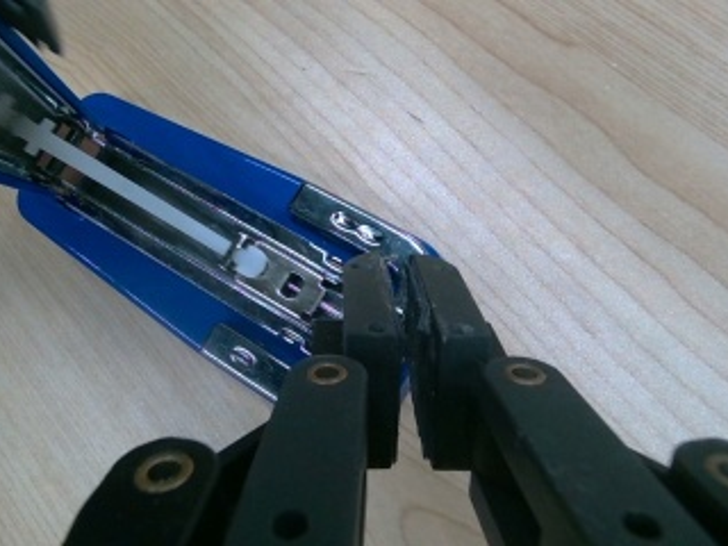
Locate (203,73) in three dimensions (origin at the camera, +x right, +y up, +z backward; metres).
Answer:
(-0.054, 0.067, -0.165)

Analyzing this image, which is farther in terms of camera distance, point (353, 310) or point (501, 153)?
point (501, 153)

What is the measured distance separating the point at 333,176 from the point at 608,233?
0.260 ft

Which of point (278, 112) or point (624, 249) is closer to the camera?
point (624, 249)

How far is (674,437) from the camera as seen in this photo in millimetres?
122

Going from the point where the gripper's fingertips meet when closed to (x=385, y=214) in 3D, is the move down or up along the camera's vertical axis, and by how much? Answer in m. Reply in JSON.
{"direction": "up", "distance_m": 0.023}

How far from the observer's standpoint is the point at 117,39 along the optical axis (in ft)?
0.570

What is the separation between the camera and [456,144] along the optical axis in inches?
5.76

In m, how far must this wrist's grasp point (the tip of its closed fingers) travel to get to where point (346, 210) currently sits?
0.026

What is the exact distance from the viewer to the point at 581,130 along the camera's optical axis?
142 mm

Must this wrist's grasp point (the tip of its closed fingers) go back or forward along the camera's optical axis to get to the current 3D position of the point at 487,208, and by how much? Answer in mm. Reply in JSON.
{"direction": "forward", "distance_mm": 28}

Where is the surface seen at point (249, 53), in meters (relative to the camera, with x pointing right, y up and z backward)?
(-0.038, 0.073, -0.164)

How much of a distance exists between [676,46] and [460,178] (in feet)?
0.239

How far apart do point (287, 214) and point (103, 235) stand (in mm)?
52

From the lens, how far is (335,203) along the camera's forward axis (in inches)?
4.84

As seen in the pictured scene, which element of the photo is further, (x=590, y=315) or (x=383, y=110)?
(x=383, y=110)

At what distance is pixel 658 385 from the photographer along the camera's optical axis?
12.5 cm

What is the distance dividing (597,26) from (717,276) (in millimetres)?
80

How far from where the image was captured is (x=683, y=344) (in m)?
0.126

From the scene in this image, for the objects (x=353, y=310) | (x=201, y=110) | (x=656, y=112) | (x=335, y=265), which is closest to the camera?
(x=353, y=310)

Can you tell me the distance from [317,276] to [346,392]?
5.2 centimetres

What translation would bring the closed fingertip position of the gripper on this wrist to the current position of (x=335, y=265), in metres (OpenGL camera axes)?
(-0.014, 0.008, -0.006)

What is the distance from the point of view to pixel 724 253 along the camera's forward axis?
129 millimetres

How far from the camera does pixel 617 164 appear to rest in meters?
0.138

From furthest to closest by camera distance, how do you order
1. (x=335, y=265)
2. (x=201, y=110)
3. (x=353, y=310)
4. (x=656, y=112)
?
(x=201, y=110) → (x=656, y=112) → (x=335, y=265) → (x=353, y=310)

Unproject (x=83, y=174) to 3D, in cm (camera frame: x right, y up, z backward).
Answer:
(-7.0, 2.5, -12.2)

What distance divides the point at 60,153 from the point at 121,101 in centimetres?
3.8
